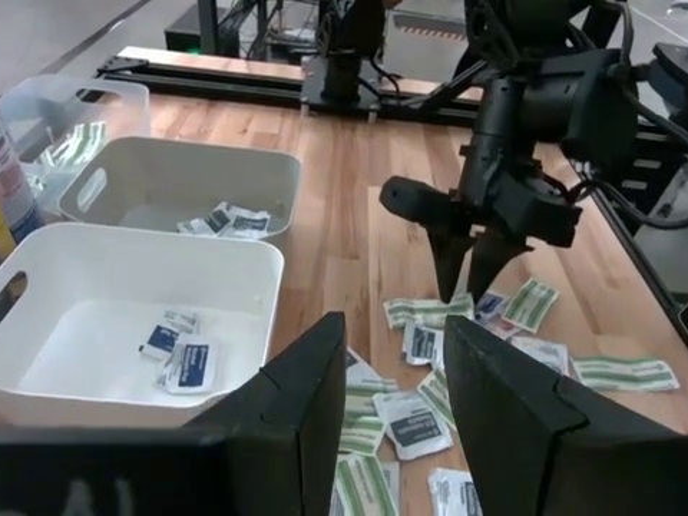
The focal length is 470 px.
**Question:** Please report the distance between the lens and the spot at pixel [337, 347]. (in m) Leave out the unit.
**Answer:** 0.087

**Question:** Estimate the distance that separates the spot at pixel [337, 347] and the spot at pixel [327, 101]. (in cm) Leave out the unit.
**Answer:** 68.9

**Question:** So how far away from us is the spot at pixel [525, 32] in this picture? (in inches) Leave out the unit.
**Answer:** 14.3

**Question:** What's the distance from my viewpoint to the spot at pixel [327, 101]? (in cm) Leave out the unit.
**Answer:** 72.4

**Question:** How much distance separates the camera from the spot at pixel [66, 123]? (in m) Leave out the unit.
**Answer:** 0.592

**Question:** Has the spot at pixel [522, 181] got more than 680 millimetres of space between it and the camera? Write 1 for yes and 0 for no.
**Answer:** 0

